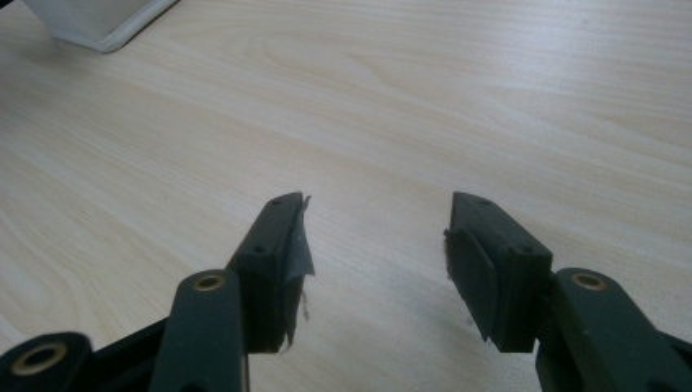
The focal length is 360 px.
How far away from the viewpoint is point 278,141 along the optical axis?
190 millimetres

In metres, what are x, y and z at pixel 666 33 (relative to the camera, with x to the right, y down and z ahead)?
(0.160, -0.081, 0.176)

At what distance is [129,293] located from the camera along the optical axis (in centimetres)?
15.8

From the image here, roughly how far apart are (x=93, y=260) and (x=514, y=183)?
0.20 metres

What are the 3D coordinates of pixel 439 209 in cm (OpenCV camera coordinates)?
(4.0, 0.6, 14.9)

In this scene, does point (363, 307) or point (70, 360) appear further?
point (363, 307)

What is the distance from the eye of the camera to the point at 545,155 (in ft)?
0.50

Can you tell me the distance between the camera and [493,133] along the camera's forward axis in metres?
0.17

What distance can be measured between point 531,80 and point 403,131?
69 mm

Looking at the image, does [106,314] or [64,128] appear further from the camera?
[64,128]

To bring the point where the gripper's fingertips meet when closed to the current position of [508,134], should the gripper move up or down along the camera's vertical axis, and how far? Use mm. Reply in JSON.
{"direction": "up", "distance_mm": 35}

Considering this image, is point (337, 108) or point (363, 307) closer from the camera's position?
point (363, 307)

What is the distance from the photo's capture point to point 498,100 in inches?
6.88

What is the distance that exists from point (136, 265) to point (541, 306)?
0.548 ft

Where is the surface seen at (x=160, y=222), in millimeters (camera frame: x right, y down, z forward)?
(-92, 14, 176)

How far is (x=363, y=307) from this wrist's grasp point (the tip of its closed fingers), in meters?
0.04

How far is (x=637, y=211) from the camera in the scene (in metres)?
0.13

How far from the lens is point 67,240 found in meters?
0.18

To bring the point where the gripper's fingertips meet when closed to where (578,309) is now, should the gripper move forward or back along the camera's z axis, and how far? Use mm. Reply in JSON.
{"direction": "back", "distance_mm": 54}

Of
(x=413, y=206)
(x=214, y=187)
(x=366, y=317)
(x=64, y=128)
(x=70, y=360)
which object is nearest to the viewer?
(x=70, y=360)

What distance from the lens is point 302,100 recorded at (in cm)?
20.3

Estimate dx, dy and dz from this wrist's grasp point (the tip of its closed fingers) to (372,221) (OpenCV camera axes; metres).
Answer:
(0.003, 0.004, 0.040)

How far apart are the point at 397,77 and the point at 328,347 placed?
14.4 cm

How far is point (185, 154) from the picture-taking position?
0.20 metres

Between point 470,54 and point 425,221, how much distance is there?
10.8 cm

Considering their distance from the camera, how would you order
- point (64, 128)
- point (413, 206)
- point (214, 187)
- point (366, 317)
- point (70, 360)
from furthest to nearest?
1. point (64, 128)
2. point (214, 187)
3. point (413, 206)
4. point (366, 317)
5. point (70, 360)

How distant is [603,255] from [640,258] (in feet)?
0.04
